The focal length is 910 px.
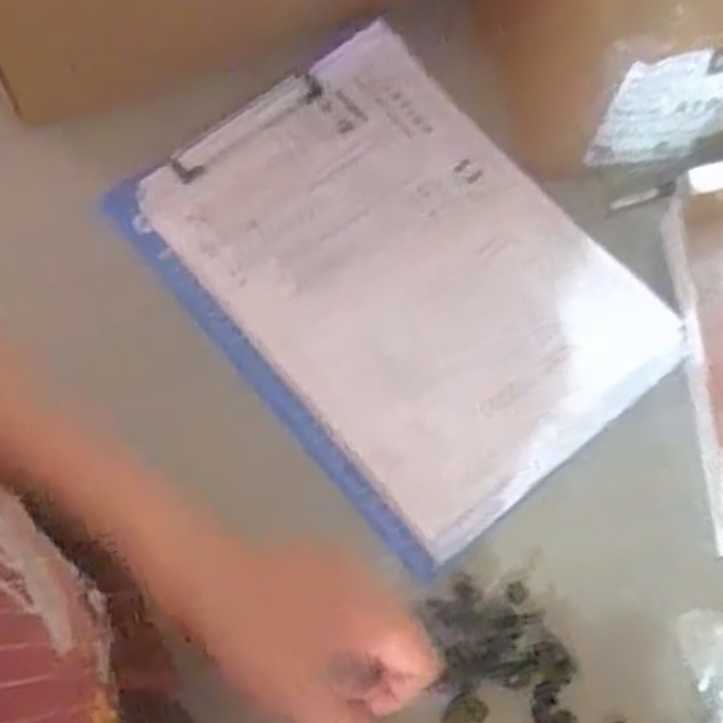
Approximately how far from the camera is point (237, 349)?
0.564m

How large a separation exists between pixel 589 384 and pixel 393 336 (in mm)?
122

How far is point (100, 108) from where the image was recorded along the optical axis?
0.616 metres

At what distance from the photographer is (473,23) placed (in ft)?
2.133

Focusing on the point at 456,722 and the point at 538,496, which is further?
the point at 538,496

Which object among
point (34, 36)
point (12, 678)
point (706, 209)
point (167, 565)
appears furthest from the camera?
point (706, 209)

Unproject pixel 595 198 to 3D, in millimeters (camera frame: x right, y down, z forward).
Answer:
(156, -109, 622)

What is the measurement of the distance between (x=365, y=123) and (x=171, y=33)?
13.6cm

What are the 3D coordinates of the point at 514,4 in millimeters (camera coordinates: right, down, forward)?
(105, -245, 643)

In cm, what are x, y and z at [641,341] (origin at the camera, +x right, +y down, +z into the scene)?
(17.1, -1.2, 56.6)

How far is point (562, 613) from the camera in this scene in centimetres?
52.4

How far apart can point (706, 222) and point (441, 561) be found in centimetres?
28.5

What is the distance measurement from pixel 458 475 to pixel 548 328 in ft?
0.363

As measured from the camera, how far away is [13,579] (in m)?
0.287

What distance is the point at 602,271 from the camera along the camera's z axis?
23.04 inches

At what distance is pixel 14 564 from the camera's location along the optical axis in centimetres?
29.4

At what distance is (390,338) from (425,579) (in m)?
0.148

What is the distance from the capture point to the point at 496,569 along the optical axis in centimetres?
53.0

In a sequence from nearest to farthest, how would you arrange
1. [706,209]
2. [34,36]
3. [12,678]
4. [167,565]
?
1. [12,678]
2. [167,565]
3. [34,36]
4. [706,209]

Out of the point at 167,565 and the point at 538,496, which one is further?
the point at 538,496

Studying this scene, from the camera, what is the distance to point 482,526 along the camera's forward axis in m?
0.535

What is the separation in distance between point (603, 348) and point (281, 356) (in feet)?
0.648

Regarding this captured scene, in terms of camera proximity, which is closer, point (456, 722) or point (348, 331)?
point (456, 722)
